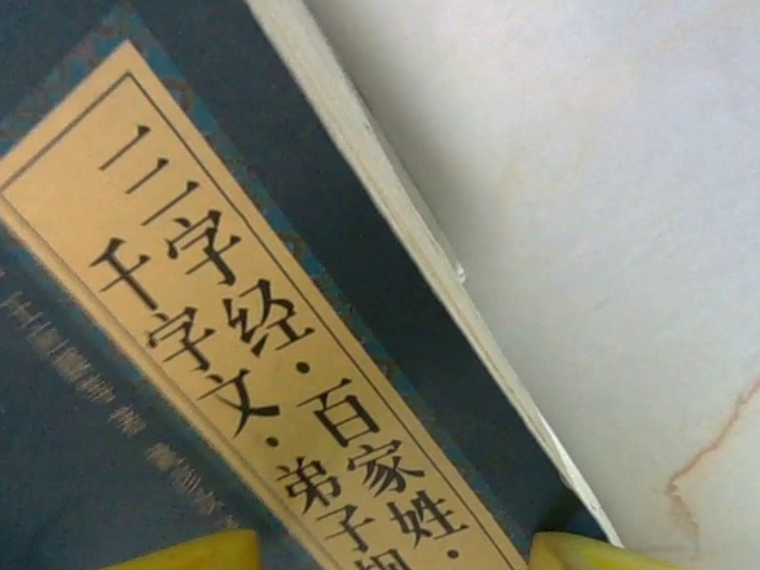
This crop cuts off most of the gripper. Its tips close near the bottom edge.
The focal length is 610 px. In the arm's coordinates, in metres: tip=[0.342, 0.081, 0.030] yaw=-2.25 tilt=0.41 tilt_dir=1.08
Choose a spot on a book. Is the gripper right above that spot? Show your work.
Book: pixel (193, 320)
Where the gripper would land: (403, 552)
Gap right in the image ≈ -0.029 m
Gap up in the image ≈ 0.039 m
Image right, in the arm's axes = (cos(yaw), sin(yaw)) = (cos(-2.25), sin(-2.25)) = (-0.628, -0.778)
Image up, in the arm's axes = (-sin(yaw), cos(yaw)) = (0.778, -0.628)
Move = gap right × image right + gap up × image up = -0.029 × (-0.628, -0.778) + 0.039 × (0.778, -0.628) = (0.049, -0.002) m
Target = tip + move = (0.342, 0.081) + (0.049, -0.002) = (0.391, 0.079) m
Length of the move = √(0.049² + (-0.002)²) = 0.049 m
Lined up (within 0.02 m)? 0.049 ≥ 0.02, so no
